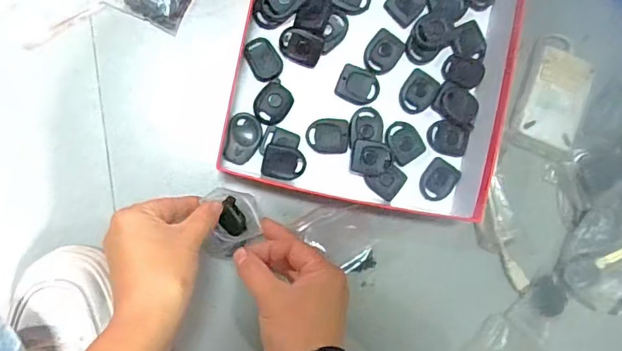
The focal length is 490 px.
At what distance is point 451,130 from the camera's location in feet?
1.53

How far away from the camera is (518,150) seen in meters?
0.48

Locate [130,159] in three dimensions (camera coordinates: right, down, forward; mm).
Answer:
(-161, -14, 441)

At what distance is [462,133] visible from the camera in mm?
467

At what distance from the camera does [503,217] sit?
46.4 centimetres

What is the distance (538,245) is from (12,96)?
511 millimetres

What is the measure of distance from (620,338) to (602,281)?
68 mm

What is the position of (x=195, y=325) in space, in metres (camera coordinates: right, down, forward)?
(-0.105, 0.137, 0.450)

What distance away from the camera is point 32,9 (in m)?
0.42

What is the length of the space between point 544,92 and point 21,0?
0.48 metres

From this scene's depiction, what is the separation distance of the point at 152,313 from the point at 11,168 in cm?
23.8

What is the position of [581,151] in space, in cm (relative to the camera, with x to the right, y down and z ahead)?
(26.9, -2.4, 49.0)

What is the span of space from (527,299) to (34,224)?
0.46m

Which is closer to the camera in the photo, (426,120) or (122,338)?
(122,338)

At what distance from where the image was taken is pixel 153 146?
1.461ft

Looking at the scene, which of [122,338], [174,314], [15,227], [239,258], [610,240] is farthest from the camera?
[610,240]

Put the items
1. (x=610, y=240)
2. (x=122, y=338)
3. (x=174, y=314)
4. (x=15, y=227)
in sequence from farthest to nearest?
(x=610, y=240) → (x=15, y=227) → (x=174, y=314) → (x=122, y=338)

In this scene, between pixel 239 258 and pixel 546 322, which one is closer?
pixel 239 258

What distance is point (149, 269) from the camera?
30.1cm

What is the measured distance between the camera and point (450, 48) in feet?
1.53

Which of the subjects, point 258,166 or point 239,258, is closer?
point 239,258

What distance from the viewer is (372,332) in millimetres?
469

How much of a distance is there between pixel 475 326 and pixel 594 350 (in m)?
0.13
